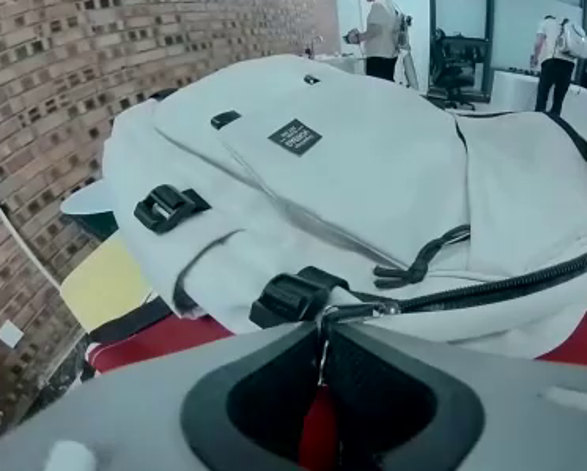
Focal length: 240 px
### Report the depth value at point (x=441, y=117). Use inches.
Around 8.7 in.

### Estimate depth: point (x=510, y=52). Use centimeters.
Around 195.0 cm.

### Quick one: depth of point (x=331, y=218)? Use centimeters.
Around 14.0 cm.

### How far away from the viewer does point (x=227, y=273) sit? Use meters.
Around 0.130 m.

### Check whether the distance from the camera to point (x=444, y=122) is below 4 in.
No.

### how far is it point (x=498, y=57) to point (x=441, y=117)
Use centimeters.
Around 406.2 cm.

